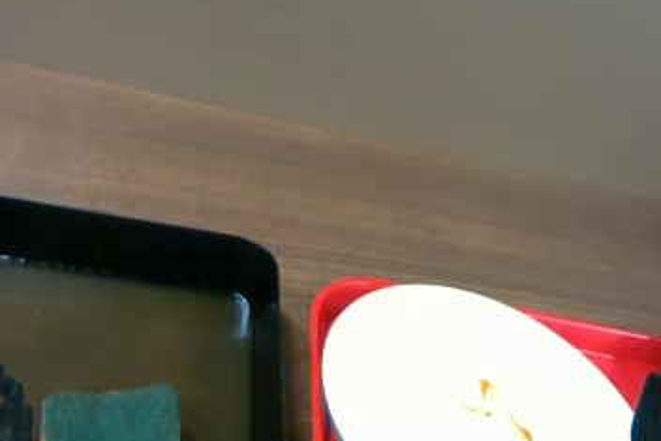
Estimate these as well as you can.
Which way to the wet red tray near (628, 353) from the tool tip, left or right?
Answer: right
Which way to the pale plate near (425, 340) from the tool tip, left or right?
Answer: right
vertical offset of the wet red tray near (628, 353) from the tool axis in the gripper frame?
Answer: 217 mm down
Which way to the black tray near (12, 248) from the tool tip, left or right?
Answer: left
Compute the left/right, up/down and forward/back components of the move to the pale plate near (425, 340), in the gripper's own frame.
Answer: 59 mm right; 173 mm down; 224 mm forward
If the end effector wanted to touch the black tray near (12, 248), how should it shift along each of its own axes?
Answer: 176 mm left; 104 mm down; 218 mm forward
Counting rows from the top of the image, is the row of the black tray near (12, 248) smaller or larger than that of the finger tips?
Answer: smaller
